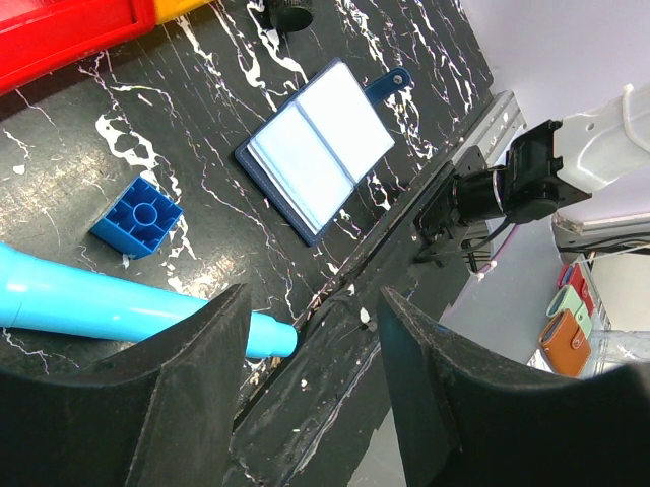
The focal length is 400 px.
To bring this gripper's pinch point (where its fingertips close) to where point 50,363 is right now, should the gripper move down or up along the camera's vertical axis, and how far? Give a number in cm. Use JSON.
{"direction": "down", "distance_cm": 4.7}

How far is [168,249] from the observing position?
26.9 centimetres

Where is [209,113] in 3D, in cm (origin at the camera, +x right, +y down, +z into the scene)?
(-8.2, -10.2, 30.2)

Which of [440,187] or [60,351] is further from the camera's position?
[440,187]

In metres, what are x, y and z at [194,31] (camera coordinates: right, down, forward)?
(-0.095, -0.165, 0.303)

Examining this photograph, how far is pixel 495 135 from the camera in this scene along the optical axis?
620mm

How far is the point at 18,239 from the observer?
0.216 meters

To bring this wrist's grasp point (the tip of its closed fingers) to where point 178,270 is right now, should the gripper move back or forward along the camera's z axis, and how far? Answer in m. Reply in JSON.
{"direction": "forward", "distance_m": 0.122}

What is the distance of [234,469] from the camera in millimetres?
281

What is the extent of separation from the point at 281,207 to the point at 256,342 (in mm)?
114

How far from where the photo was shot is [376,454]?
1.201 feet

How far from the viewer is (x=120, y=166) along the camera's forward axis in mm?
256

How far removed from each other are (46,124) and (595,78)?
704 millimetres

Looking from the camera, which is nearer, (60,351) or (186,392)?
(186,392)

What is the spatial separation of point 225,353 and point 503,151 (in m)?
0.635

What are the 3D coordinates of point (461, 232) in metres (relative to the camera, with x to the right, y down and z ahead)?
(0.180, -0.017, 0.497)

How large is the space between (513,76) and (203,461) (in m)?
0.731

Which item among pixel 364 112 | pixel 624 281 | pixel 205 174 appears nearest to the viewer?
pixel 205 174

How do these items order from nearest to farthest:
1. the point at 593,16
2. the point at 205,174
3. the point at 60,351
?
the point at 60,351, the point at 205,174, the point at 593,16

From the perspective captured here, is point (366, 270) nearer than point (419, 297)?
Yes

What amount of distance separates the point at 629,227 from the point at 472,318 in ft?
1.281

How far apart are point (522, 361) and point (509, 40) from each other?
1.607 ft

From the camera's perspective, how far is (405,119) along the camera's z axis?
467 mm

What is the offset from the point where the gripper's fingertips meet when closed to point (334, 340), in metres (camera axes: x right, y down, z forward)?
(0.017, 0.066, 0.208)

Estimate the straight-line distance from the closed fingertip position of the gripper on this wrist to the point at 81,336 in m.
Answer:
0.161

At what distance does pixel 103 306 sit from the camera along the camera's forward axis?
0.207 meters

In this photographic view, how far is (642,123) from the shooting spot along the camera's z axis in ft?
1.030
